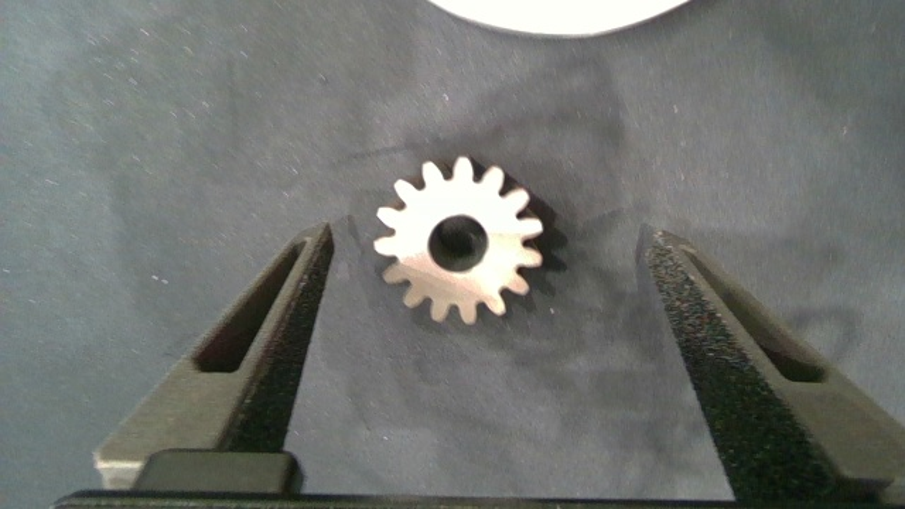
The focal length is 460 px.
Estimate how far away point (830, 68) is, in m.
0.128
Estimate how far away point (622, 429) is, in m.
0.155
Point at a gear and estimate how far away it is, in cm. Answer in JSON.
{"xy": [457, 246], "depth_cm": 13.9}
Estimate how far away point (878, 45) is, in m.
0.126
